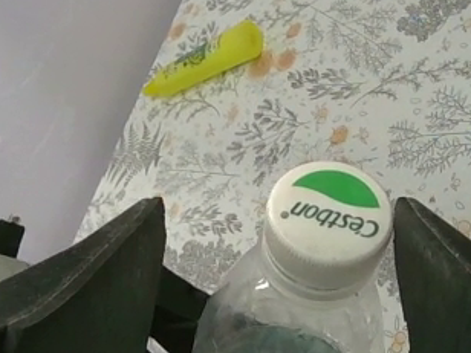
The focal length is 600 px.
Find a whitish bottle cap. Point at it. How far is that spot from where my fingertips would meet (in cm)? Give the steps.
Where the fingertips would meet: pixel (277, 214), depth ≈ 14.9 cm
Whitish bottle cap: pixel (329, 213), depth ≈ 15.0 cm
Forward = object depth - fingertip depth = 15.0 - 14.9 = 0.1 cm
Right of the fingertips ≈ 1.3 cm
Down from the fingertips ≈ 0.0 cm
Straight-line distance = √(forward² + right² + down²) = √(0.1² + 1.3² + 0.0²) = 1.3 cm
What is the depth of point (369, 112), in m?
0.565
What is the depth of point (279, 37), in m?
0.707
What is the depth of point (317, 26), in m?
0.669
